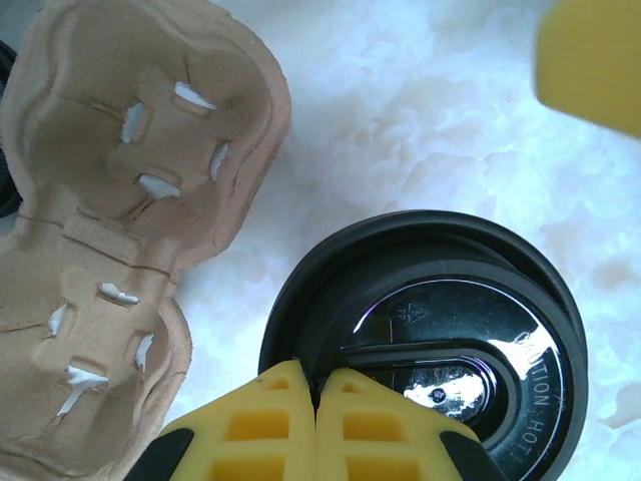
Q: How far off is the brown pulp cup carrier at (110, 200) from the black lid at (431, 331)? Give it in millimetres.
A: 154
Q: depth of the black lid at (431, 331)
Give it in millimetres.
A: 94
Q: Tell me how far into the scene the spot at pixel (545, 22) sits, measured from the camera. Give it in millimetres.
A: 203
Q: Is it more than 300 millimetres from the camera to the brown pulp cup carrier at (110, 200)?
A: No.
Q: Find the distance between the spot at pixel (422, 162) and the camera. Give it in millimetres.
A: 208
Q: distance from camera to the spot at pixel (475, 153)? Give it in millimetres.
A: 209
